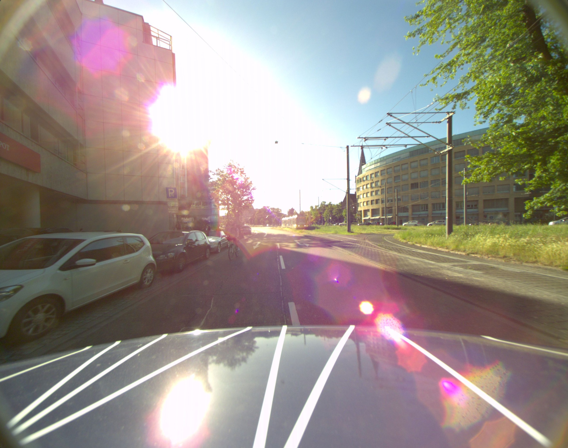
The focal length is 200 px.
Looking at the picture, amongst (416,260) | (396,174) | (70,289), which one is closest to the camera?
(70,289)

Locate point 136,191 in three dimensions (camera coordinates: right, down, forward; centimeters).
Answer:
(-1183, -275, 1588)

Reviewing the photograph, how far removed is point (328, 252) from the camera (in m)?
11.1

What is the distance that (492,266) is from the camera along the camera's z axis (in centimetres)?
662

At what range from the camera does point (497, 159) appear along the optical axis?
744 centimetres

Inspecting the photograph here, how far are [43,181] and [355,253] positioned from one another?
15.8 metres

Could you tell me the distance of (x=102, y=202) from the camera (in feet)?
49.5

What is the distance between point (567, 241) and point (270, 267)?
10921 millimetres

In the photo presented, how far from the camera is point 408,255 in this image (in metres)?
9.04

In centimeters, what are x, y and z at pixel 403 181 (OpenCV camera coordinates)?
(3984, -1519, 6741)

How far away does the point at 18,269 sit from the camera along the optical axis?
3653mm

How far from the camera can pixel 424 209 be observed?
207ft

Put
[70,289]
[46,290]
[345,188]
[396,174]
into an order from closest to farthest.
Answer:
[46,290] < [70,289] < [345,188] < [396,174]

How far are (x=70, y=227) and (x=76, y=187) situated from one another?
3.22 meters

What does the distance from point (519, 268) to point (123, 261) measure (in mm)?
11008

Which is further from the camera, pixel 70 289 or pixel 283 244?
pixel 283 244

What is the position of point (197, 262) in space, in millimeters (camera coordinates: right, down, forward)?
(-4200, 1729, 9618)

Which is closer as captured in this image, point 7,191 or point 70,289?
point 70,289

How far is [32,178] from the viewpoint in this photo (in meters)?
9.14

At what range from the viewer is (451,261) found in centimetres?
743

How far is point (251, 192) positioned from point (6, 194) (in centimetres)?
2899

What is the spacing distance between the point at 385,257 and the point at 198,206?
45958mm
